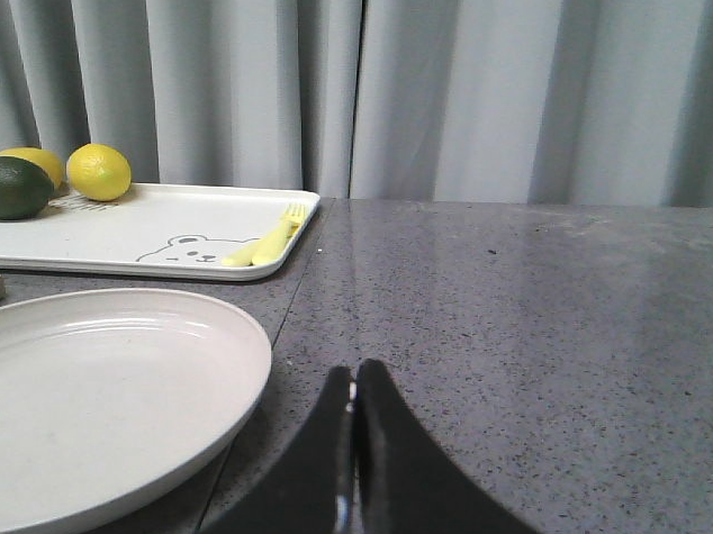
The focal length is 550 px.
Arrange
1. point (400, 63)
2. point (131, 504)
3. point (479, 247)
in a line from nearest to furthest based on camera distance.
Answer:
point (131, 504), point (479, 247), point (400, 63)

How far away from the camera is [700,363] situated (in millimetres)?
342

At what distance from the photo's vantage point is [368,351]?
1.140ft

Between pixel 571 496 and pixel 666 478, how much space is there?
48mm

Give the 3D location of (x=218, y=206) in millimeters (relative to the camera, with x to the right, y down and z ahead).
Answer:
(-162, -72, 650)

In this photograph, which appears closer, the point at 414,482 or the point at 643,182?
the point at 414,482

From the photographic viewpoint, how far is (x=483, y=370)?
1.079ft

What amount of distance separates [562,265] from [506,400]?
0.771 feet

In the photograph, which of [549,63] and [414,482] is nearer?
[414,482]

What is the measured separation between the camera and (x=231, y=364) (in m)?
0.313

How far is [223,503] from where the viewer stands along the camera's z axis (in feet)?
0.754

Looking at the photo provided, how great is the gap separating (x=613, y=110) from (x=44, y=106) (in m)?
0.710

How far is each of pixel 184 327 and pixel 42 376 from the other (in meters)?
0.080

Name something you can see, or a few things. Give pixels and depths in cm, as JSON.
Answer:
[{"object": "lemon", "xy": [99, 171], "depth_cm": 61.8}, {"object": "lime", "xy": [19, 187], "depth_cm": 55.6}, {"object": "fork", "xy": [268, 238], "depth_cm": 51.0}, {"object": "plate", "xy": [110, 391], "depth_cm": 29.9}]

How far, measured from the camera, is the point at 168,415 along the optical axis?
28.0 cm

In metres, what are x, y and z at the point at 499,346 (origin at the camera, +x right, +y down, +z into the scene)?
(0.092, 0.051, 0.357)

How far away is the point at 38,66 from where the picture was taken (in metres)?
0.688

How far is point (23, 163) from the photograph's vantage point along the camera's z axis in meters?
0.569
